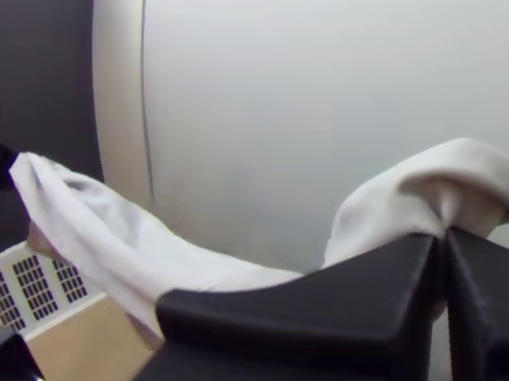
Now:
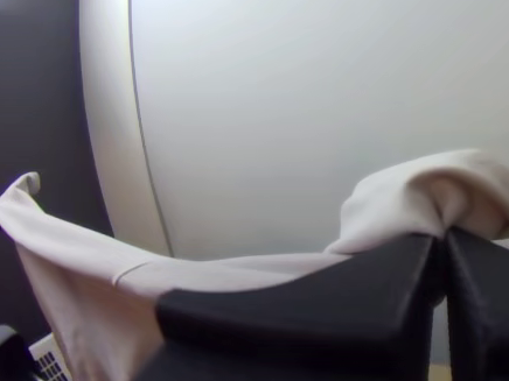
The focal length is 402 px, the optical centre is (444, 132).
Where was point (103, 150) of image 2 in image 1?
[109, 59]
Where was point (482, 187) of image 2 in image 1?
moved
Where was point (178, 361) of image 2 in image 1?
on the gripper
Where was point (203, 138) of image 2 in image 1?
[214, 68]
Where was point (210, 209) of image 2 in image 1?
[207, 150]
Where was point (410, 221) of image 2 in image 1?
moved
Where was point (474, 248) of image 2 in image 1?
on the gripper
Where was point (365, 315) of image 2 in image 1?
on the gripper
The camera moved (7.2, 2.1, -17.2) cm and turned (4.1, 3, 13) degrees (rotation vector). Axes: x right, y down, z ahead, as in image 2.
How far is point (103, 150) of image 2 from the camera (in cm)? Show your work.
Same point in image 1: (109, 59)
Lens distortion: too large to triangulate
Depth ≈ 119.0 cm
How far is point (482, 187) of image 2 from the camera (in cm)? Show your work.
Same point in image 1: it moved, so can't triangulate
Depth ≈ 11.0 cm
